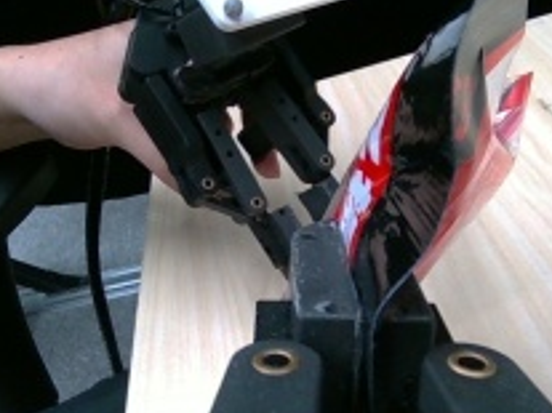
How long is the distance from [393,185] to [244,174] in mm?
161

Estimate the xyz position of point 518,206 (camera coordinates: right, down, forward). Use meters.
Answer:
(0.127, 0.000, 0.302)

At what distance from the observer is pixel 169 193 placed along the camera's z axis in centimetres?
39.6

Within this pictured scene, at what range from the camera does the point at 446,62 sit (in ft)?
0.258

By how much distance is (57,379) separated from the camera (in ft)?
3.829

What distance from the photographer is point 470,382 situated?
0.065m

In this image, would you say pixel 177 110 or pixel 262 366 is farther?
pixel 177 110

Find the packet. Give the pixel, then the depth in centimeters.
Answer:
[444,150], 8.0 centimeters

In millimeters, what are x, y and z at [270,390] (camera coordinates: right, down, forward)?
(-1, 20, 64)

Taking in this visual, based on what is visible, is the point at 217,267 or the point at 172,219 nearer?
the point at 217,267

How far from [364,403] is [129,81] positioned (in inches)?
7.68

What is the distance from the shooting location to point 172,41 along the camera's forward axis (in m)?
0.241

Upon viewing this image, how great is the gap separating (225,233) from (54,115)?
11.5 cm

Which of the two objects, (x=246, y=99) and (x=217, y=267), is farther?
(x=217, y=267)

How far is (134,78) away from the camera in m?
0.242

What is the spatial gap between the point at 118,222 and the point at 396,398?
4.848 ft

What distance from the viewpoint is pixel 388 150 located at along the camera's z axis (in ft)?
0.294

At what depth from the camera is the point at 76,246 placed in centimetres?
146.2
